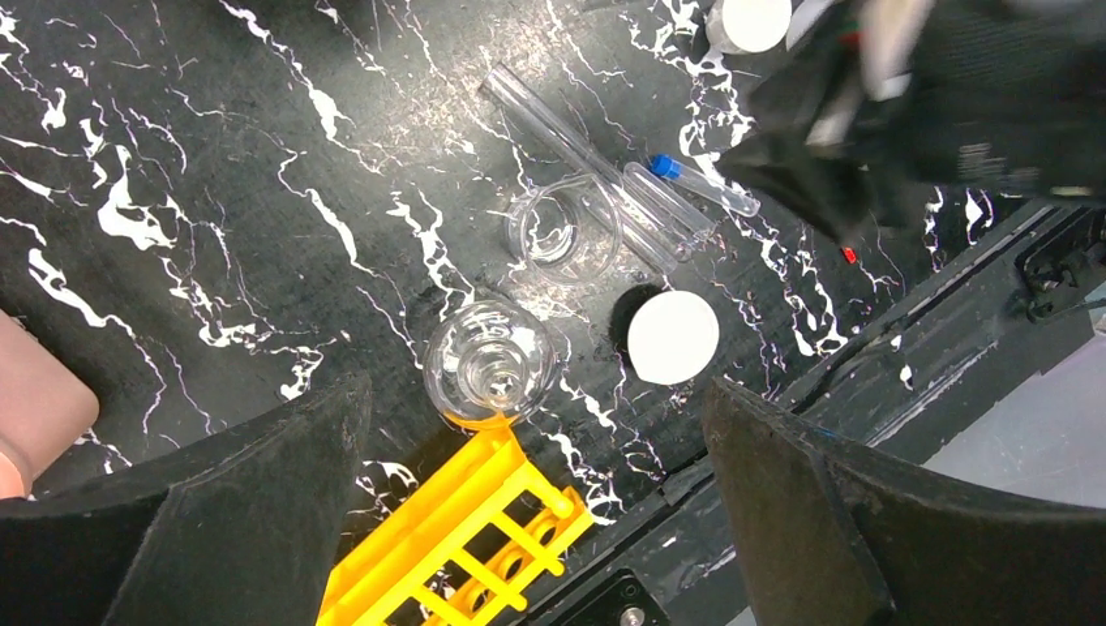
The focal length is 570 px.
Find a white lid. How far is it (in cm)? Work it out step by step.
Position in the image: (673, 326)
Endpoints: (673, 291), (673, 384)
Size in the image = 384 - 291 = 93 px
True size ≈ 6.5 cm
Depth = focal length · true size / size in the image = 570 · 6.5 / 93 = 39.8 cm
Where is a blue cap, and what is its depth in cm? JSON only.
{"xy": [665, 168], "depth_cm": 37.1}
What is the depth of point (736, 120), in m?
0.386
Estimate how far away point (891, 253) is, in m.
0.437
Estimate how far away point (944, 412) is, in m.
0.481
